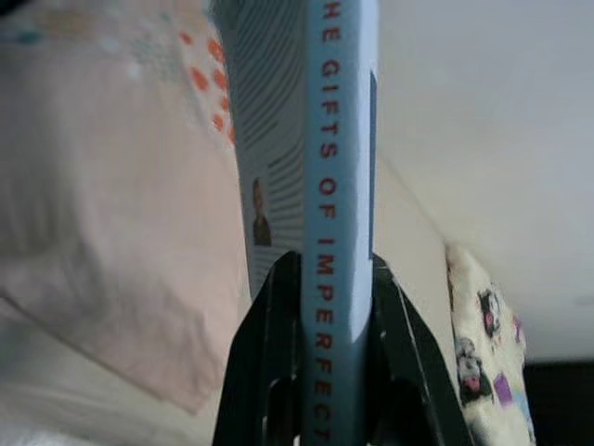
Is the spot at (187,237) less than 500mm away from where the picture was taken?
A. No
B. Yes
B

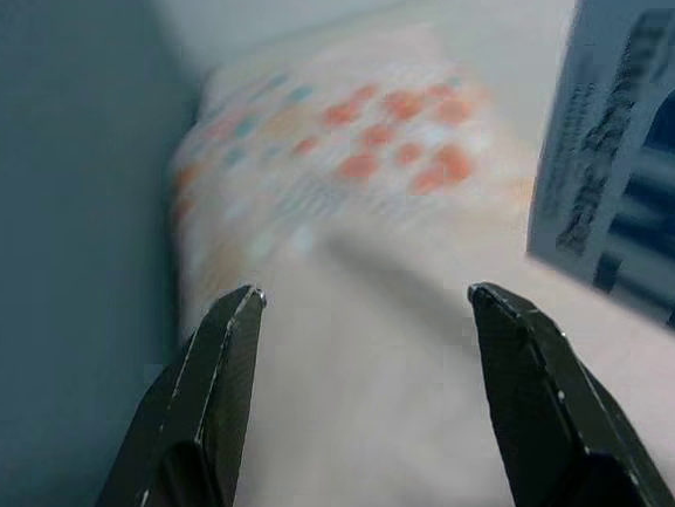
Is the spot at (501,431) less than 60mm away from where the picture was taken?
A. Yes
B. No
B

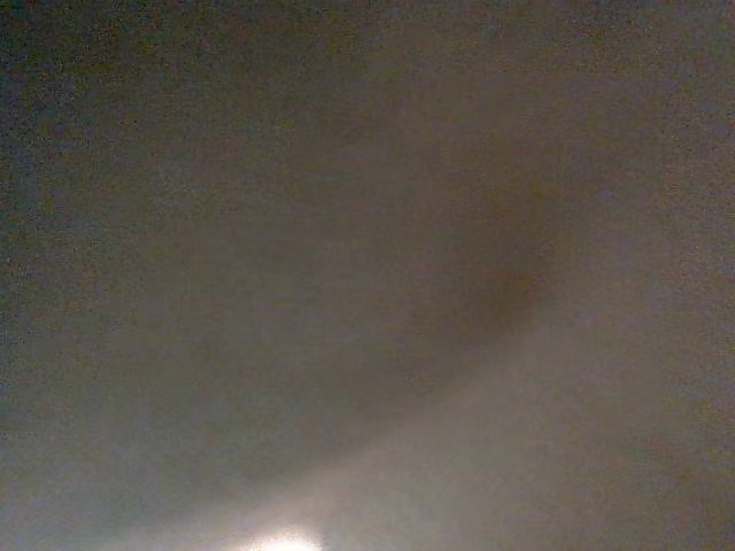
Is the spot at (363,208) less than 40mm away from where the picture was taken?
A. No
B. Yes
A

